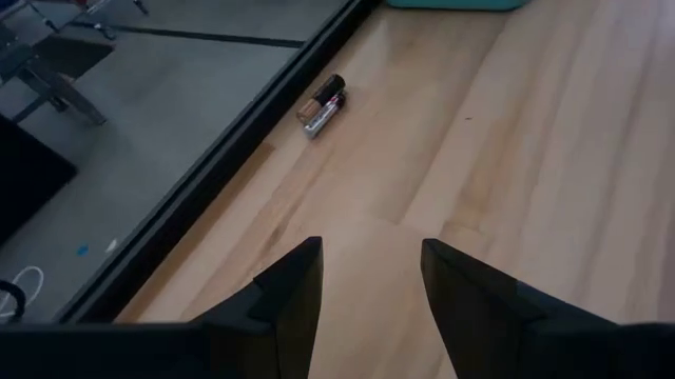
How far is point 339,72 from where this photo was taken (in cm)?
29.8

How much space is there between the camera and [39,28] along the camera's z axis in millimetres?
3044

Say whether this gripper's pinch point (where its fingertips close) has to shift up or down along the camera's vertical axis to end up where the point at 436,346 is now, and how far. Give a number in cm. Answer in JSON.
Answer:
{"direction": "down", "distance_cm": 5.0}

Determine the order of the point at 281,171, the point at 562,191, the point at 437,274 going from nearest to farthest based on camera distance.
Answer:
the point at 437,274 < the point at 562,191 < the point at 281,171

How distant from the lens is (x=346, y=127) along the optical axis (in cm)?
25.3

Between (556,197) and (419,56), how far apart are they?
16.1cm

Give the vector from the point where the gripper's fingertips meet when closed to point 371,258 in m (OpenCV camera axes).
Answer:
(0.007, 0.017, 0.077)

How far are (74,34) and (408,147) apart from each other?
13.834 ft

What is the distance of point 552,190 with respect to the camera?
0.592 ft

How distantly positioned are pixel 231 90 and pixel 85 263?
1.11 meters

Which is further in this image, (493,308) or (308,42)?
(308,42)

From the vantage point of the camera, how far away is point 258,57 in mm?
2047

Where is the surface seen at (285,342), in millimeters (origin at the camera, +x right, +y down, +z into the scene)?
(-10, 28, 63)

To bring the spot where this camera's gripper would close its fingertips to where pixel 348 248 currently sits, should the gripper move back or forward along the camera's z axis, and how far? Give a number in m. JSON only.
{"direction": "forward", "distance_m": 0.084}

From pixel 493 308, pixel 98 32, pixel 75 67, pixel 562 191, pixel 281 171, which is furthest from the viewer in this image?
pixel 98 32

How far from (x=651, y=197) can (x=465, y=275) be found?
15.2cm

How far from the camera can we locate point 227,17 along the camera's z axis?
8.341ft

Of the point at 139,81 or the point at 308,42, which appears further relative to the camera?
the point at 139,81

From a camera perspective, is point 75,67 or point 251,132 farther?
point 75,67

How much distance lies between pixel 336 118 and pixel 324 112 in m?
0.01

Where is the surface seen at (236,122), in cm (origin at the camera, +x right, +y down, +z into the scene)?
(-7.9, -5.4, 26.0)

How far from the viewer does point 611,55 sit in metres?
0.22

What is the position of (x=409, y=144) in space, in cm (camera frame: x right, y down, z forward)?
(4.6, -3.2, 22.7)

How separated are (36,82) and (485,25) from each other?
274.2 cm

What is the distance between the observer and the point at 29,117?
95.47 inches

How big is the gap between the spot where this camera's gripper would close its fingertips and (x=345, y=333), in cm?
7.6

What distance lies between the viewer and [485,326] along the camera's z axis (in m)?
0.07
